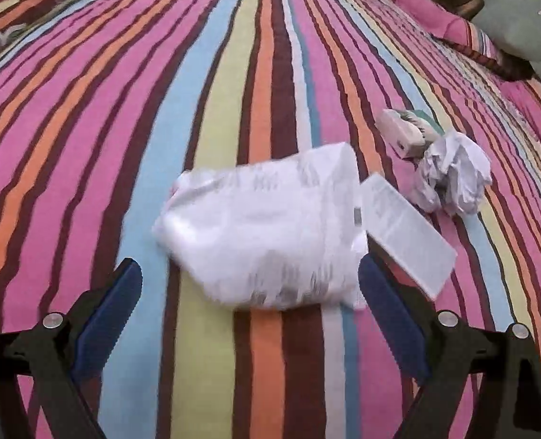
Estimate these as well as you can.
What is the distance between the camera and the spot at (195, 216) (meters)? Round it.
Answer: 0.13
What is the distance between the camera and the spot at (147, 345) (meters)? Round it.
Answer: 0.13
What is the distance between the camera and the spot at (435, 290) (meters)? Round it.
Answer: 0.15
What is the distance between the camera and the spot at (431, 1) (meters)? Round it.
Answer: 0.69
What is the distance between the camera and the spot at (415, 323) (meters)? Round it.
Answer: 0.07
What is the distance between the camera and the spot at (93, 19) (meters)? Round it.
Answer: 0.29
